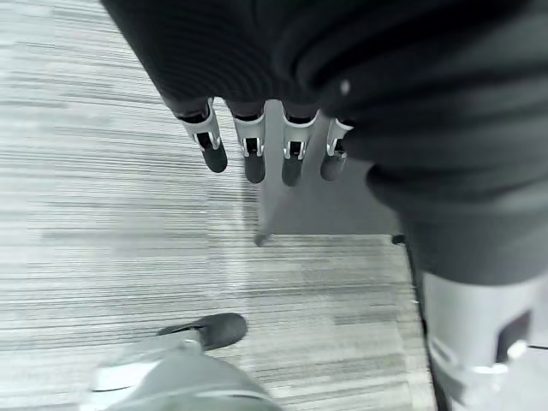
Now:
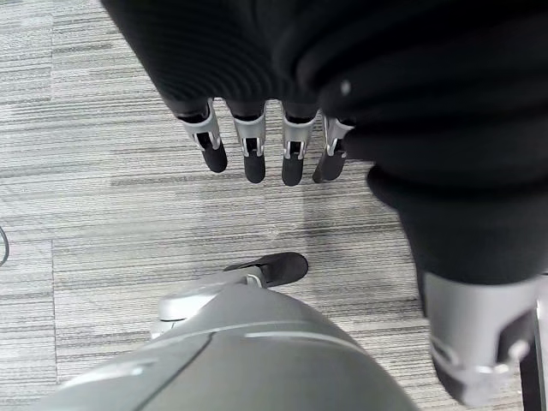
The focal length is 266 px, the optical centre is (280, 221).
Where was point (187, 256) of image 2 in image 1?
[118, 316]
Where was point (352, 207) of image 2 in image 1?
[289, 270]
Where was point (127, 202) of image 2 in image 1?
[57, 256]
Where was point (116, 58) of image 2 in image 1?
[73, 116]
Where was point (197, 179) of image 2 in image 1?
[140, 236]
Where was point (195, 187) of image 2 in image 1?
[137, 243]
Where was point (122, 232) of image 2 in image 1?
[45, 288]
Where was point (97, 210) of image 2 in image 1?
[20, 263]
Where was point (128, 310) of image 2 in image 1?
[39, 379]
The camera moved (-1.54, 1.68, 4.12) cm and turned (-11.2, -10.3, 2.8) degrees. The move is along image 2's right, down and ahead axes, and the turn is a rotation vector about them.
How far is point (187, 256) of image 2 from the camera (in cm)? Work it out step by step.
Match in image 1: (118, 316)
Lens distortion: small
Corrected for the turn = (118, 316) rotated by (11.2, 10.3, -2.8) degrees = (186, 261)
Parallax in y = 261 - 256 = 5 px, too small to triangulate
Depth ~ 55.9 cm
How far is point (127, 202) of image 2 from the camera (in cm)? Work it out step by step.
Match in image 1: (57, 256)
Lens distortion: small
Corrected for the turn = (57, 256) rotated by (11.2, 10.3, -2.8) degrees = (130, 211)
Parallax in y = 211 - 202 = 9 px, too small to triangulate
Depth ~ 56.6 cm
